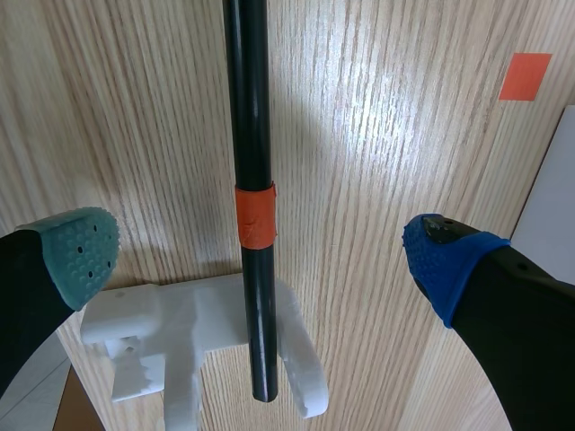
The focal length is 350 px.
Query: For this image, determine the depth of the black rod near x=247, y=108. Give it in centimetres.
Result: Estimated at 9.1 cm.
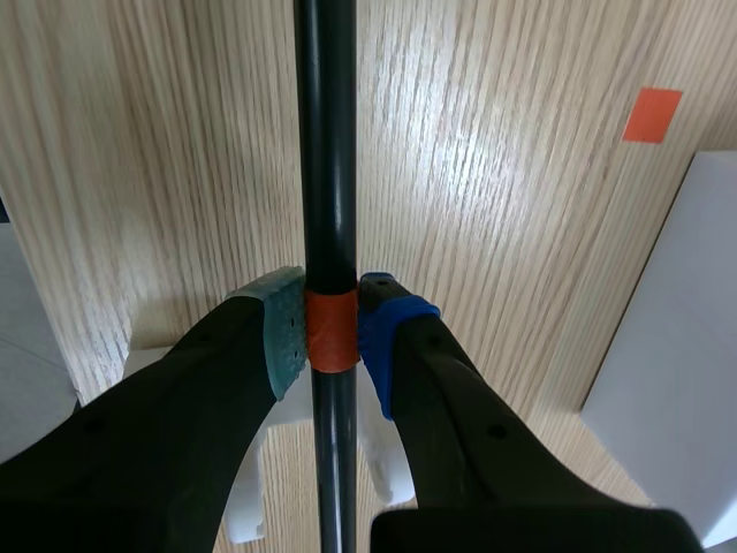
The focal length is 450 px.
Query: For this image, determine the depth of the surface at x=24, y=127. Give it in centimetres.
Result: Estimated at 10.8 cm.
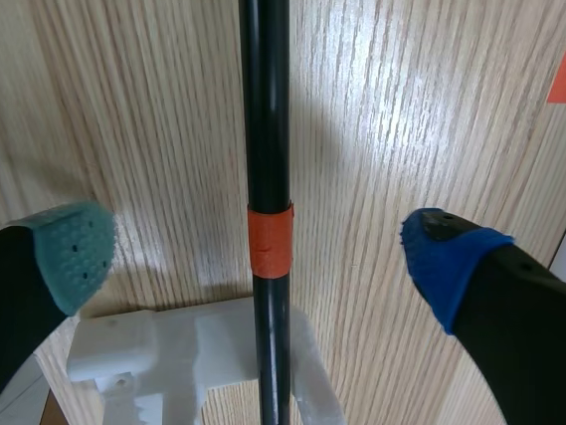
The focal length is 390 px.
Query: For this image, determine the depth of the surface at x=142, y=14. Give it in centimetres.
Result: Estimated at 9.7 cm.
